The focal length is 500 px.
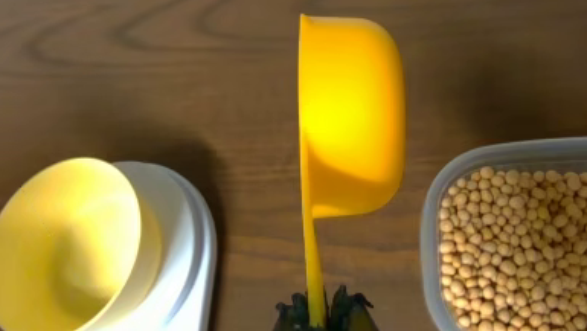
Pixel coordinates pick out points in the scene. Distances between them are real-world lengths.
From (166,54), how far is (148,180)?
157 mm

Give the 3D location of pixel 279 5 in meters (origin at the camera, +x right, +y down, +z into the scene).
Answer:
(-0.012, -0.146, 0.453)

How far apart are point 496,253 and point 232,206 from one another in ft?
0.663

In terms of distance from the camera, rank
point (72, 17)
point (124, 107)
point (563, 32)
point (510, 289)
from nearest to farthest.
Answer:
point (510, 289) < point (563, 32) < point (124, 107) < point (72, 17)

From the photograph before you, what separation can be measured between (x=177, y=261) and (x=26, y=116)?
26.8cm

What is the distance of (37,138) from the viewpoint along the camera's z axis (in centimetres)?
48.1

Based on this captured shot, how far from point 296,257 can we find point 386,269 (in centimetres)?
6.5

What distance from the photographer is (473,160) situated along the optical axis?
0.268 meters

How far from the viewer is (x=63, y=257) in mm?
365

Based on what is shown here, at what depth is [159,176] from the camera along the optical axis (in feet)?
1.215

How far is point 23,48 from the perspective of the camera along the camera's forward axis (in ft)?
1.772

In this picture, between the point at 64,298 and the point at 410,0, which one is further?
the point at 410,0

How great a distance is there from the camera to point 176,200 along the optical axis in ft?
1.171

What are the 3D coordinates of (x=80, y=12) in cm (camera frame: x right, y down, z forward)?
(-22.8, -16.3, 53.5)

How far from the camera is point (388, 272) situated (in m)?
0.330

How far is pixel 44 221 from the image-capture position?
1.176ft

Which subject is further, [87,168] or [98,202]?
[98,202]

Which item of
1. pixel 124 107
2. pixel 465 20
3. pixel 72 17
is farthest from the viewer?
pixel 72 17

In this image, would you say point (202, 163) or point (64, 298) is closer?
point (64, 298)

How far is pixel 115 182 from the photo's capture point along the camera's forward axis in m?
0.335

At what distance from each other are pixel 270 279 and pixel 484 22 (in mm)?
257

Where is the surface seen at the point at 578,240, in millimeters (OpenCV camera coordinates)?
(153, 40, 260)

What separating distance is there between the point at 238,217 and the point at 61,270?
0.132 m
